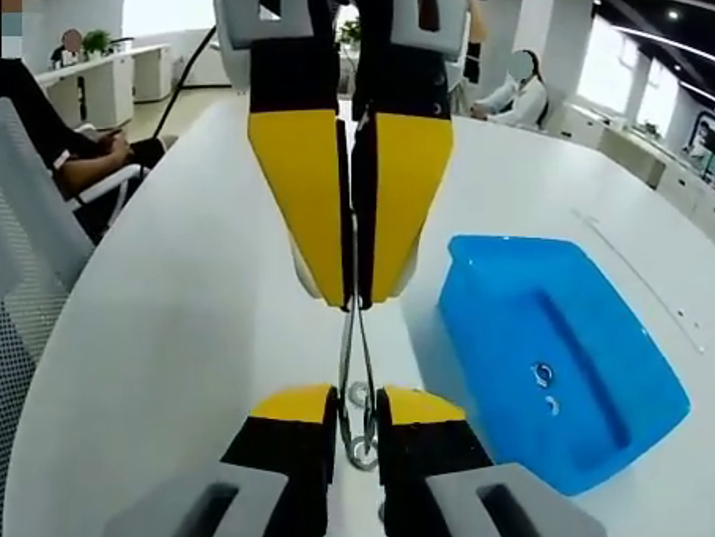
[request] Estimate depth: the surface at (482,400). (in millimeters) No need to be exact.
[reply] 166 mm.
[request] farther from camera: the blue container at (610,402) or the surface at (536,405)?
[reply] The blue container at (610,402).
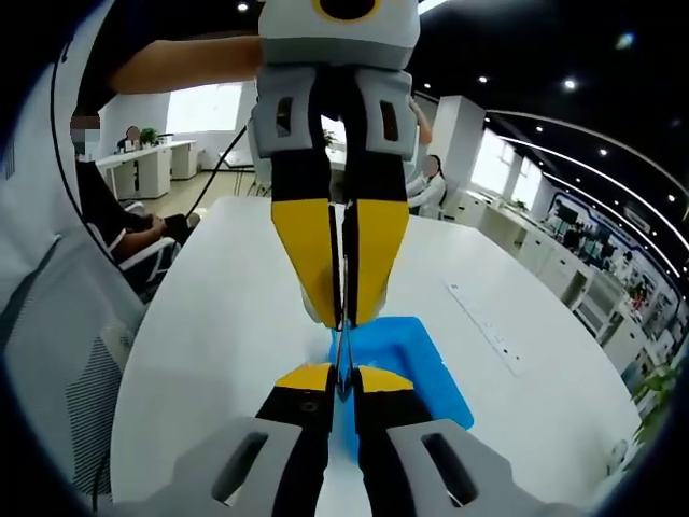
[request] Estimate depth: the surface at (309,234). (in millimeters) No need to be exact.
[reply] 77 mm.
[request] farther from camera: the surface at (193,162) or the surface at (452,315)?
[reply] The surface at (193,162).
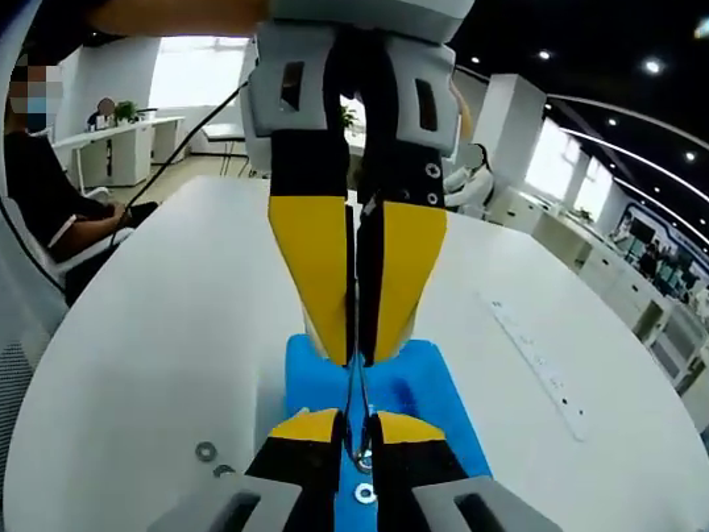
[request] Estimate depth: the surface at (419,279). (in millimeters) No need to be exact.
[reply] 77 mm.
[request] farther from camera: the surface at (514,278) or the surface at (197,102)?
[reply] The surface at (197,102).
